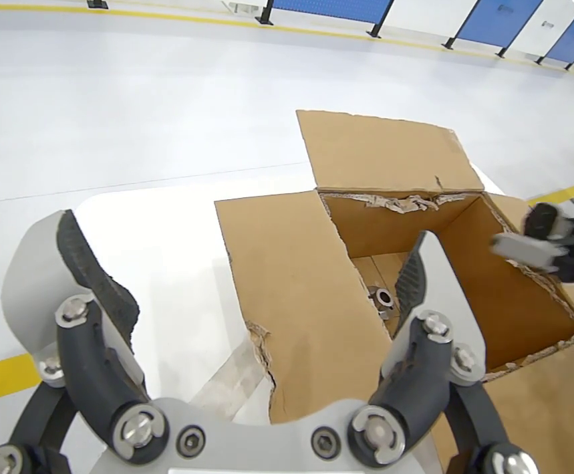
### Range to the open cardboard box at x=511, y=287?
0.476 m

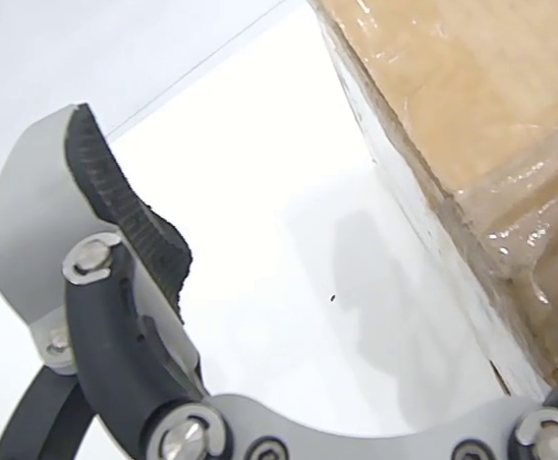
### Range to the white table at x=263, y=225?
0.317 m

